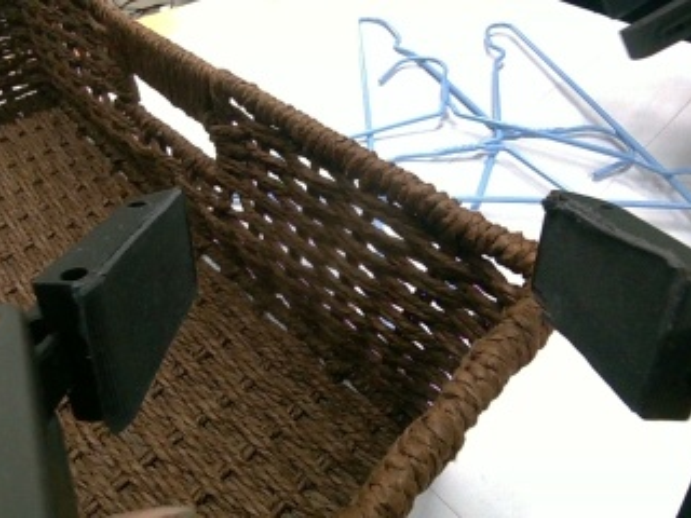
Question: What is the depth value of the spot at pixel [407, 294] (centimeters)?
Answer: 15.6 cm

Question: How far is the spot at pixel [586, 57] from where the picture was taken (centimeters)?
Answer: 46.8 cm

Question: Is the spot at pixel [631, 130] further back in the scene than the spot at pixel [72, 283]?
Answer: Yep

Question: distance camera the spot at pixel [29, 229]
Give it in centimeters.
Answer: 26.4 cm

